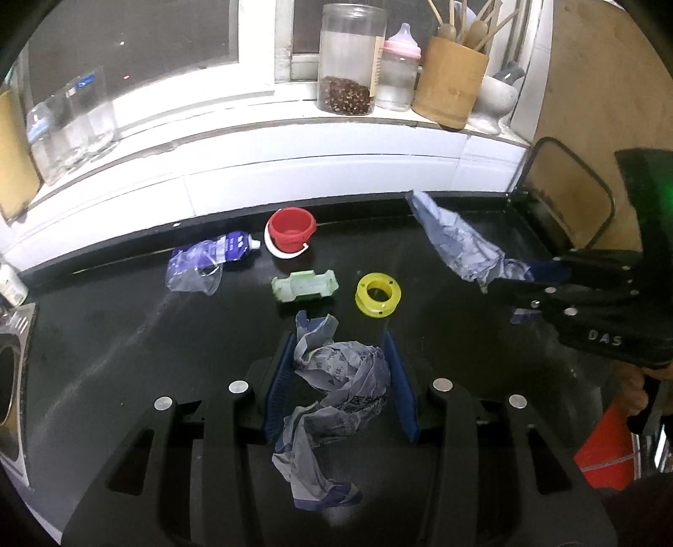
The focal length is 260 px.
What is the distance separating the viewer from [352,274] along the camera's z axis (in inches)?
14.17

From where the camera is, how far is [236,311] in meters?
0.308

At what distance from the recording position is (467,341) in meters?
0.308

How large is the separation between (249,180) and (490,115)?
420 mm

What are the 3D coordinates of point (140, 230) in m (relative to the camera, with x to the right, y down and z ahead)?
(-0.321, -0.069, 0.328)

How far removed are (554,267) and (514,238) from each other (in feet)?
1.278

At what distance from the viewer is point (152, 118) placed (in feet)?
0.885

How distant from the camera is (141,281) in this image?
31.7 centimetres

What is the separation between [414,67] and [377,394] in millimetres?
414

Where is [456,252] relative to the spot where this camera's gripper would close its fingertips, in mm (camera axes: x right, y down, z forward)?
(77, -48, 26)

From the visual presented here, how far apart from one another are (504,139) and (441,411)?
20.17 inches

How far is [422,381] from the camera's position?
0.260 feet

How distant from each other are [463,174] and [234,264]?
0.429 m

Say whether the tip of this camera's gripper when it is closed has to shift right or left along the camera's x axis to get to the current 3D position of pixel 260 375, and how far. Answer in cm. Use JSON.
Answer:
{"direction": "left", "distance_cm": 2.8}

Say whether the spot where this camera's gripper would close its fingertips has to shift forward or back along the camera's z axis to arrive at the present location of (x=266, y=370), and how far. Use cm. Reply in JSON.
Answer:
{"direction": "back", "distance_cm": 4.3}

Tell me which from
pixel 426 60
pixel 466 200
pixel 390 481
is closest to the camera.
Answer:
pixel 390 481

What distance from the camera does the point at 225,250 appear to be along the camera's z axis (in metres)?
0.344

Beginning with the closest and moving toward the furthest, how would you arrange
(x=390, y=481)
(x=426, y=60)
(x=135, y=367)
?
(x=390, y=481)
(x=135, y=367)
(x=426, y=60)

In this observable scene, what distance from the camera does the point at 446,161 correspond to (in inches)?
15.40

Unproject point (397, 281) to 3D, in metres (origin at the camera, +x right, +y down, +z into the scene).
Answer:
(0.085, 0.012, 0.360)

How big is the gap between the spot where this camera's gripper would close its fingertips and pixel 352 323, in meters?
0.186

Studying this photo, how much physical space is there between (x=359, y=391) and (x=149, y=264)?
1.311 feet

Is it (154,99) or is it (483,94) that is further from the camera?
(483,94)

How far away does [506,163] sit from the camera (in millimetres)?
420

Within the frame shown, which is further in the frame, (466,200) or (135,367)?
(466,200)

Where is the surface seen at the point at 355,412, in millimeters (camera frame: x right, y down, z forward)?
(6, 52, 86)

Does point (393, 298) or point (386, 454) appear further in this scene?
point (393, 298)
